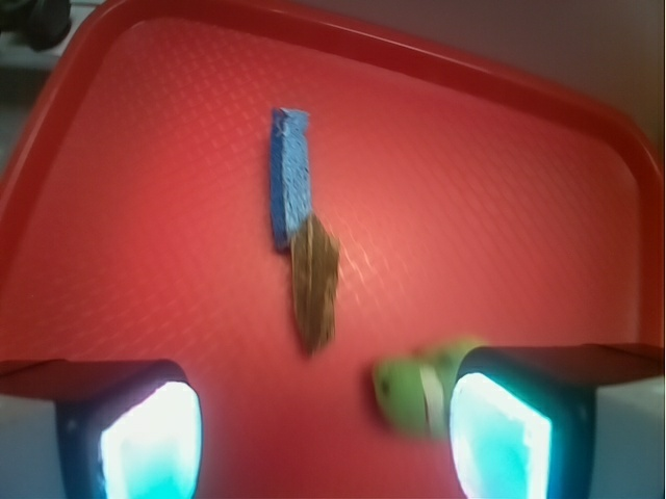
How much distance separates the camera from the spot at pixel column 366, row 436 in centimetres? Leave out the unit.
18.1
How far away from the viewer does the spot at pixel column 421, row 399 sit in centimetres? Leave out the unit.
17.2
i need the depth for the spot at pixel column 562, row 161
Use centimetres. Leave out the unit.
23.0
